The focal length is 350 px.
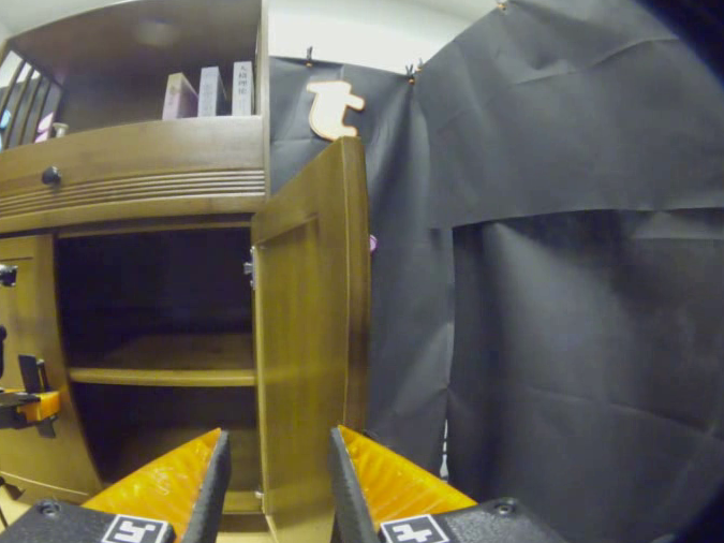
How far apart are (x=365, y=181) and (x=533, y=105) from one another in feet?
2.75

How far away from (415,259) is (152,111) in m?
1.00

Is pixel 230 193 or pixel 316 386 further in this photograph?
pixel 230 193

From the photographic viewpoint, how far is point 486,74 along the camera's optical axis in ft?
2.77

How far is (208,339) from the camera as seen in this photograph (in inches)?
24.11

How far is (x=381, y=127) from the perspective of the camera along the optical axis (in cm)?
126.4

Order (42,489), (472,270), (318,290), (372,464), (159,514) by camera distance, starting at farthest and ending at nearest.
(472,270) → (42,489) → (318,290) → (372,464) → (159,514)

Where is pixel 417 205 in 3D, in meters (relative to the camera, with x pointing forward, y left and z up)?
(1.247, -0.214, 0.275)

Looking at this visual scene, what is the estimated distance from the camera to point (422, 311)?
3.888ft

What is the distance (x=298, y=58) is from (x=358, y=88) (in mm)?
312

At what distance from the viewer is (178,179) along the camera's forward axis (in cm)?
36.5

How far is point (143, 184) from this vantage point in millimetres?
348

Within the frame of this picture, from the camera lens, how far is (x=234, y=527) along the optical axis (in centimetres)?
44.0

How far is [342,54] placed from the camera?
1307 mm

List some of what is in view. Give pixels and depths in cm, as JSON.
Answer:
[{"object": "cabinet", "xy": [104, 178], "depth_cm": 32.9}]

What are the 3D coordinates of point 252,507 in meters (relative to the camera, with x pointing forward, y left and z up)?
(0.438, 0.160, -0.459)

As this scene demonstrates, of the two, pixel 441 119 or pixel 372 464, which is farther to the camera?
pixel 441 119

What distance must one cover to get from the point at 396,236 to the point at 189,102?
2.666 feet
